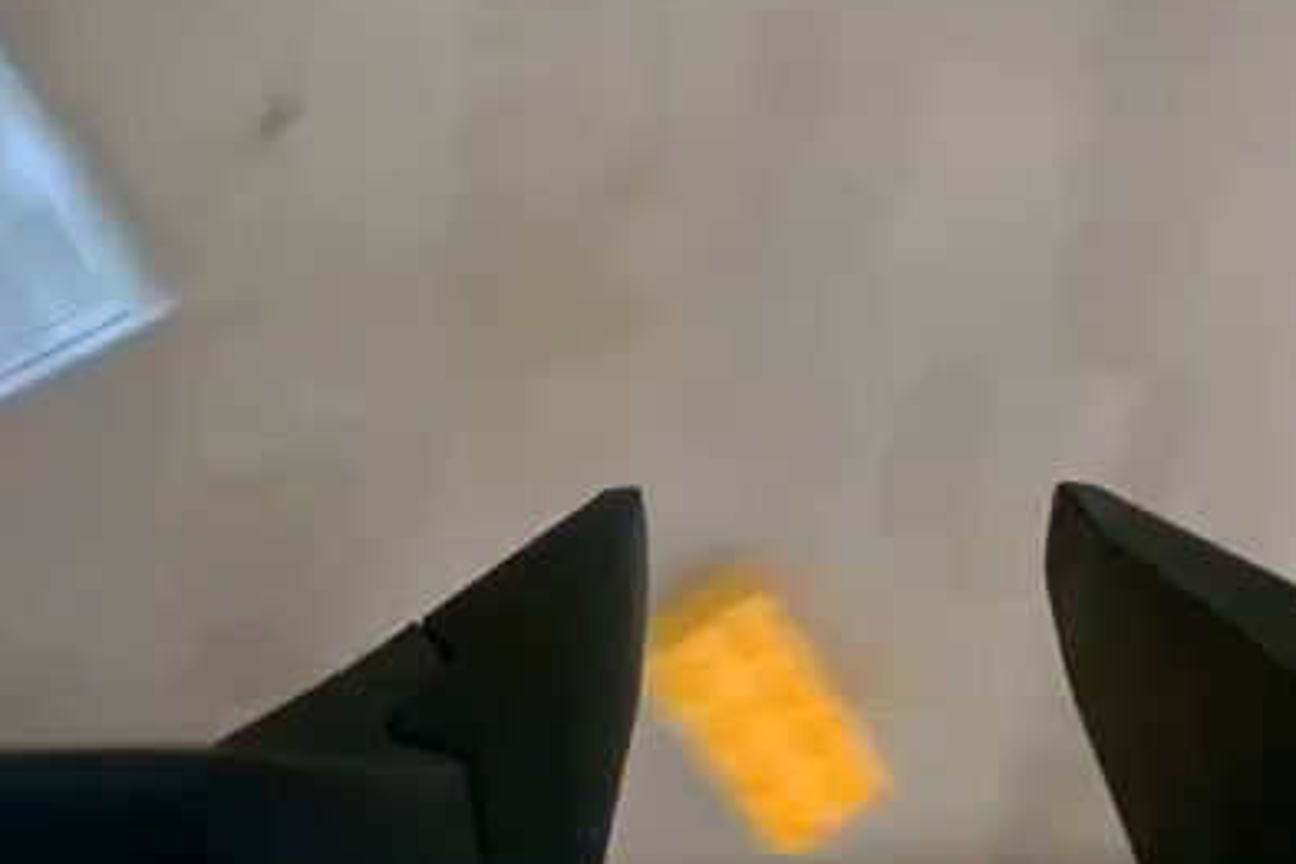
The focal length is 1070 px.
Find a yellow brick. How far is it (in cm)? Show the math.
Pixel: (770, 713)
Endpoints: (672, 592), (843, 826)
Size in pixels = √((843 − 672)² + (826 − 592)²) = 290 px
True size ≈ 6.9 cm
Distance = focal length × true size ÷ size in pixels = 1070 × 6.9 ÷ 290 = 25.5 cm
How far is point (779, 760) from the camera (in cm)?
24.3
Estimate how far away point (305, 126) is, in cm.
20.7
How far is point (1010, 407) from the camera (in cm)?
26.5
